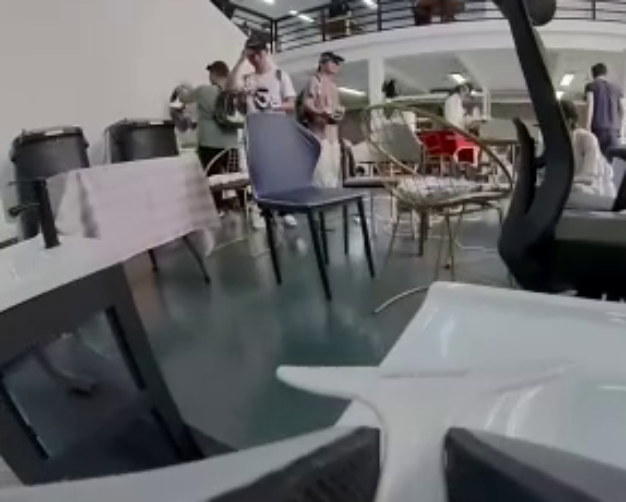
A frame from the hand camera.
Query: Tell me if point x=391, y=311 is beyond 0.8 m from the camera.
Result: yes
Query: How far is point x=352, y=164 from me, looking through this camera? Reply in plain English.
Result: From the lens, point x=352, y=164 is about 2.1 m away.
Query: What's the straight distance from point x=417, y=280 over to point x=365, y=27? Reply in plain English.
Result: A straight line from point x=417, y=280 to point x=365, y=27 would be 6.2 m long.
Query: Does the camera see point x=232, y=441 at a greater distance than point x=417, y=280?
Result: no
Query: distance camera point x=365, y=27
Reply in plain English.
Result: From the lens, point x=365, y=27 is about 5.7 m away.
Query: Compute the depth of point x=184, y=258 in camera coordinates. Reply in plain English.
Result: Point x=184, y=258 is at a depth of 2.4 m.
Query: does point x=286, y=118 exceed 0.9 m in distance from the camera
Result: yes
